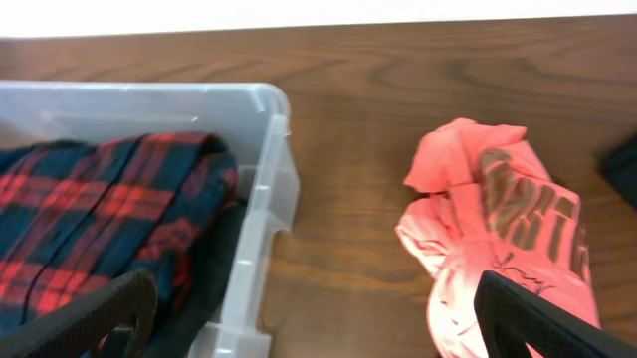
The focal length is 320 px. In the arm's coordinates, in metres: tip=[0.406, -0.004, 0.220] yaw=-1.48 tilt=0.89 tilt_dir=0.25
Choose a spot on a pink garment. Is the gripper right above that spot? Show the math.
Pink garment: pixel (494, 222)
Where the gripper would land: (364, 320)
Offset right in the picture ≈ 0.115 m
Offset up in the picture ≈ 0.073 m
Picture right, in the arm's axes = (cos(yaw), sin(yaw)) = (cos(-1.48), sin(-1.48)) = (0.091, -0.996)
Picture up, in the arm's axes = (-sin(yaw), cos(yaw)) = (0.996, 0.091)
Move = offset right × picture right + offset up × picture up = 0.115 × (0.091, -0.996) + 0.073 × (0.996, 0.091) = (0.083, -0.108) m
New position = tip + move = (0.406, -0.004) + (0.083, -0.108) = (0.489, -0.112) m
Distance to move = √(0.083² + (-0.108)²) = 0.136 m
Lined up (within 0.02 m)? 0.136 ≥ 0.02, so no
